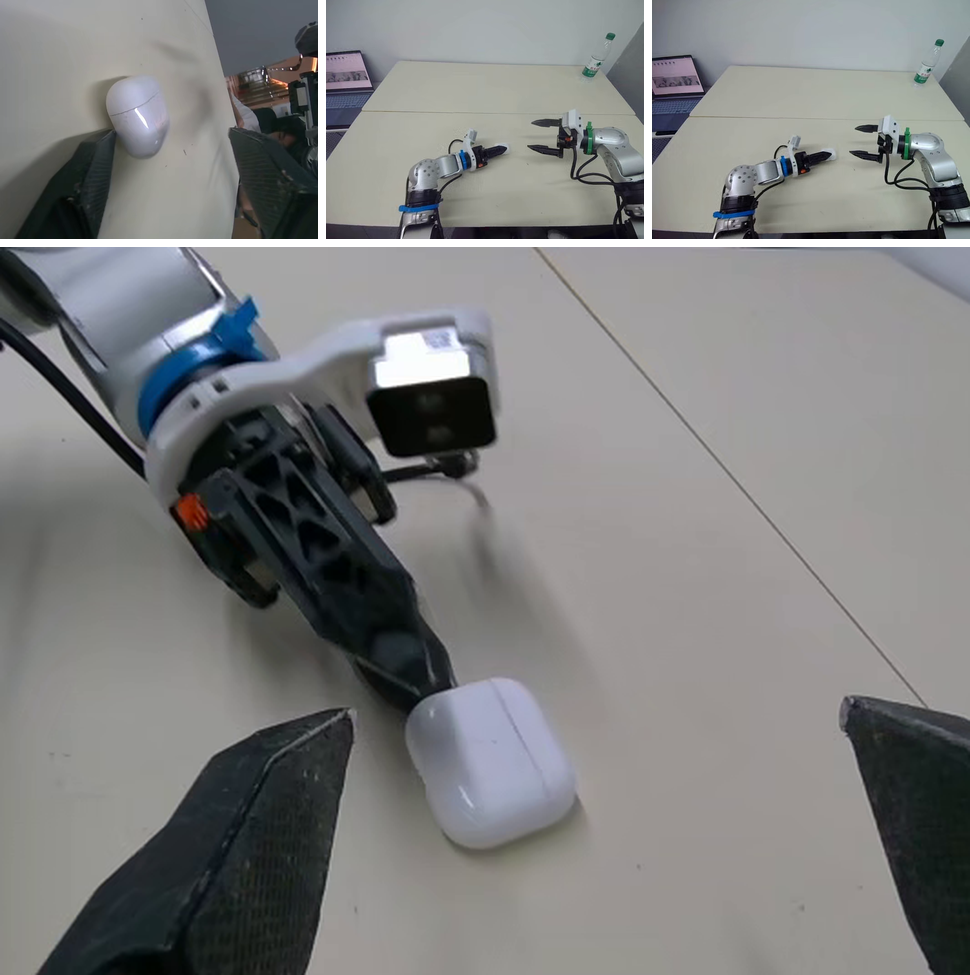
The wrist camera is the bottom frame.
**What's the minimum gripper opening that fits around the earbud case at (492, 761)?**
4.5 centimetres.

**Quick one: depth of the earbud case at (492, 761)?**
22.8 centimetres.

